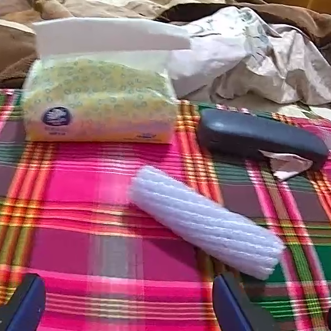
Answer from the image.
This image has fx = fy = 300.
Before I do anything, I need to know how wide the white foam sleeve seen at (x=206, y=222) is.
32 millimeters

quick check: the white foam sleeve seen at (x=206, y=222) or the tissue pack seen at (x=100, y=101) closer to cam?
the white foam sleeve

